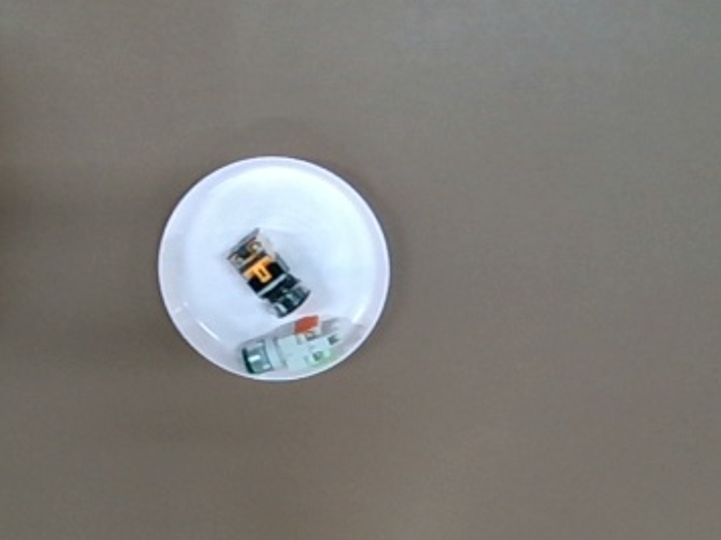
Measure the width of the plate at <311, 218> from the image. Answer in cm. 18.4 cm
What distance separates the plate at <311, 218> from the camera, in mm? 628 mm
